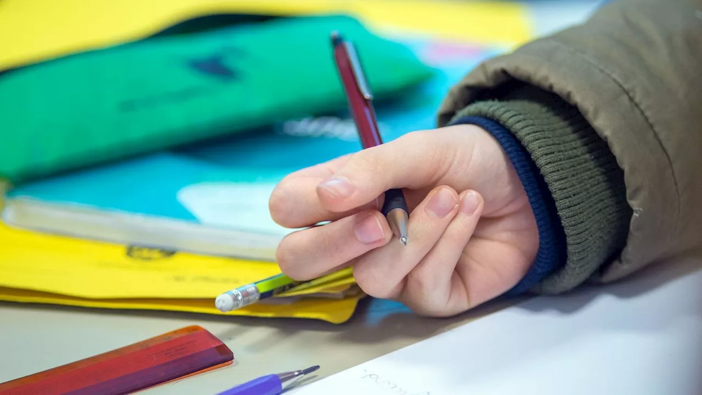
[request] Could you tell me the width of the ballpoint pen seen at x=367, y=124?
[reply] 0.010 m
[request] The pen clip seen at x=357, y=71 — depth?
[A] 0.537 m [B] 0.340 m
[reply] A
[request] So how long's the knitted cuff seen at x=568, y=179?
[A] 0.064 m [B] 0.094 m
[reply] B
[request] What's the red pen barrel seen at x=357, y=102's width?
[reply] 0.010 m
